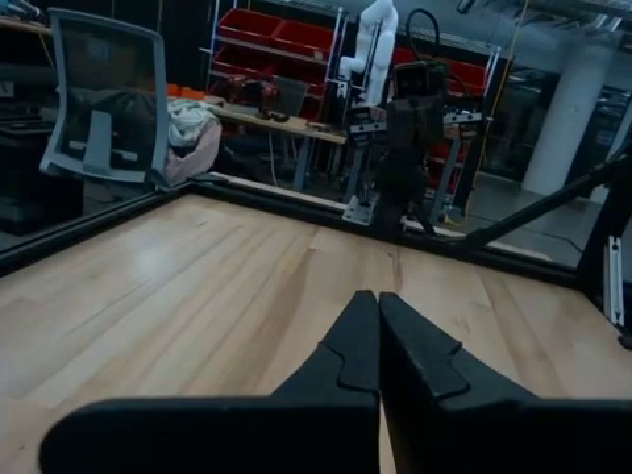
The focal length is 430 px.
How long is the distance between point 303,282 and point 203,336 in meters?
0.171

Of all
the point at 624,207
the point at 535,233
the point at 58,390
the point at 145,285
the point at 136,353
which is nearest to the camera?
the point at 58,390

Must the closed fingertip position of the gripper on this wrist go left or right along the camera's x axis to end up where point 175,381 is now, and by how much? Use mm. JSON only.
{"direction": "left", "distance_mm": 127}

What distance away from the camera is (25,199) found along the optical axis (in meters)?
2.317

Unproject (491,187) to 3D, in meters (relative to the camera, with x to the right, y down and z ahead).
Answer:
(2.042, -0.574, 4.811)

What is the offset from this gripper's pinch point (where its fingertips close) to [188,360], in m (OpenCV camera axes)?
(-0.124, 0.083, 0.256)

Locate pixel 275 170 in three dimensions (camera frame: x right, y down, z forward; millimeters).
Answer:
(-313, -527, 3427)

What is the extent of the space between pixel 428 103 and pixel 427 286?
250 mm

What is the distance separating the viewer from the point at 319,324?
452 millimetres

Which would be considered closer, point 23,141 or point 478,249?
point 478,249

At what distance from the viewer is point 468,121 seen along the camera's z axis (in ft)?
1.807

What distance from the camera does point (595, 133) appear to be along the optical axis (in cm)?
461.1

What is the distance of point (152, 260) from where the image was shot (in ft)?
1.706

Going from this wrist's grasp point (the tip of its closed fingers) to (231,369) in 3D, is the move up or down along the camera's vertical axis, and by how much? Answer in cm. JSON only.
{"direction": "down", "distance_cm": 9.1}

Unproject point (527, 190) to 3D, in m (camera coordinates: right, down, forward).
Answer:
(2.495, -0.553, 4.851)

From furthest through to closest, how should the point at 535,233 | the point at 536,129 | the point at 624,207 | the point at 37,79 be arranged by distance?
the point at 536,129 > the point at 535,233 > the point at 37,79 > the point at 624,207

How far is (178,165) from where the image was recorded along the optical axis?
1944 millimetres

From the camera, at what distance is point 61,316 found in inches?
15.31

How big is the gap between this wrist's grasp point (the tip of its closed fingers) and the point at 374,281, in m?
0.482

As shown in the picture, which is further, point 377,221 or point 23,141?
point 23,141

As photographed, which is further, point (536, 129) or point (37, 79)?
point (536, 129)

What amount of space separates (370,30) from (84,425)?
2.660 meters

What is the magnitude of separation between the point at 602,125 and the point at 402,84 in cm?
519.3

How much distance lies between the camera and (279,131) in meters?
2.663

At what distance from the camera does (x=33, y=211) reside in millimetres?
2389

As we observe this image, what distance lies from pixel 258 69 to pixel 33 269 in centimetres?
342.2

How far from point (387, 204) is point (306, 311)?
13.19 inches
